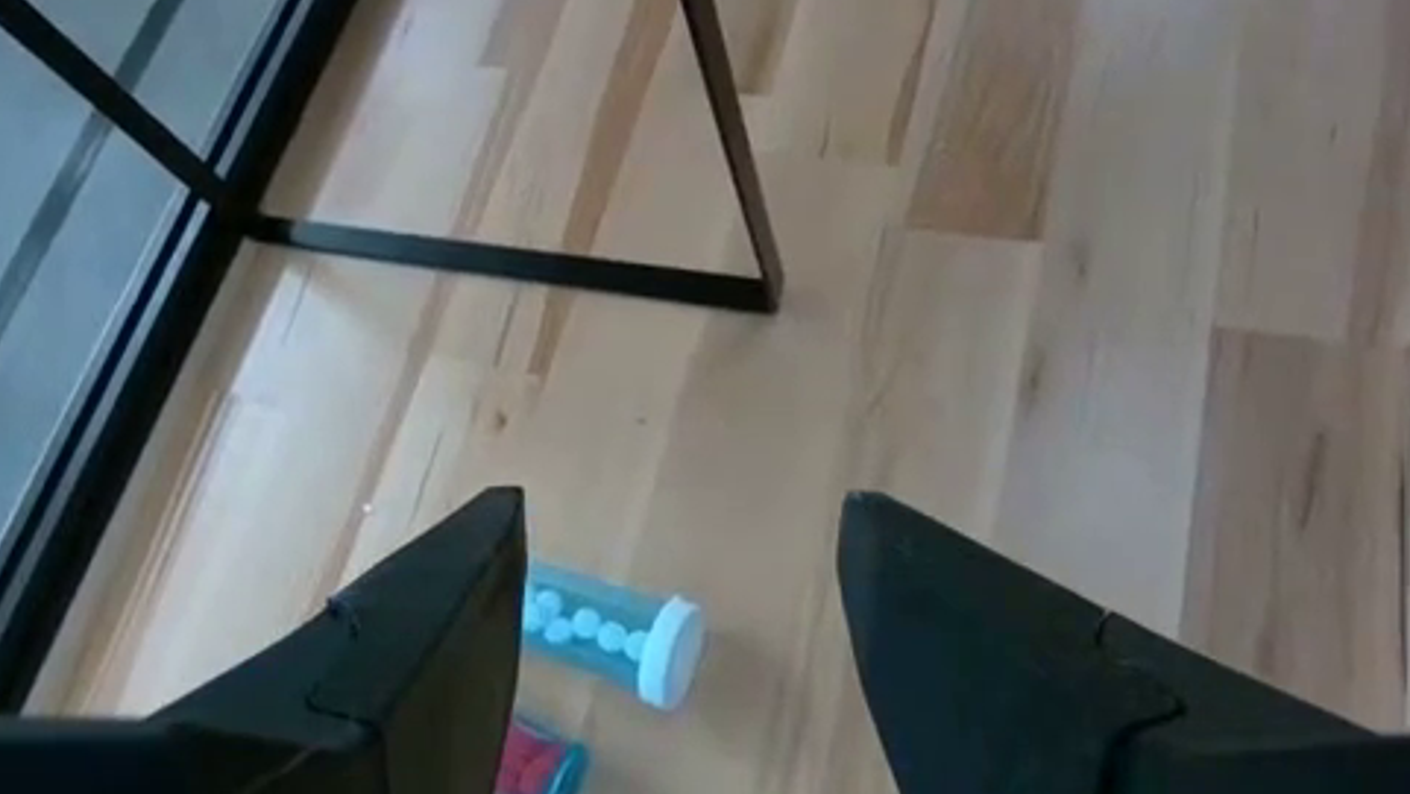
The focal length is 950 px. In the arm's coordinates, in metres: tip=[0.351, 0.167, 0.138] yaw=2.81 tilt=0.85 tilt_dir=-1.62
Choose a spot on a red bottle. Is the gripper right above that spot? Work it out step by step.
Red bottle: pixel (529, 772)
Going straight down, the gripper lands at: (832, 697)
Gap right in the image ≈ -0.076 m
Gap up in the image ≈ -0.016 m
Image right, in the arm's axes = (cos(yaw), sin(yaw)) = (cos(2.81), sin(2.81)) = (-0.946, 0.326)
Image up, in the arm's axes = (-sin(yaw), cos(yaw)) = (-0.326, -0.946)
Move = gap right × image right + gap up × image up = -0.076 × (-0.946, 0.326) + (-0.016) × (-0.326, -0.946) = (0.077, -0.010) m
Target = tip + move = (0.351, 0.167) + (0.077, -0.010) = (0.428, 0.157) m
Length of the move = √(0.077² + (-0.010)²) = 0.078 m
Lined up (within 0.02 m)? 0.078 ≥ 0.02, so no
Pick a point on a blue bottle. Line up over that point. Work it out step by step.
Blue bottle: pixel (608, 640)
Going straight down, the gripper lands at: (832, 697)
Gap right in the image ≈ -0.051 m
Gap up in the image ≈ 0.013 m
Image right, in the arm's axes = (cos(yaw), sin(yaw)) = (cos(2.81), sin(2.81)) = (-0.946, 0.326)
Image up, in the arm's axes = (-sin(yaw), cos(yaw)) = (-0.326, -0.946)
Move = gap right × image right + gap up × image up = -0.051 × (-0.946, 0.326) + 0.013 × (-0.326, -0.946) = (0.044, -0.029) m
Target = tip + move = (0.351, 0.167) + (0.044, -0.029) = (0.395, 0.138) m
Length of the move = √(0.044² + (-0.029)²) = 0.053 m
Lined up already (within 0.02 m)? 0.053 ≥ 0.02, so no
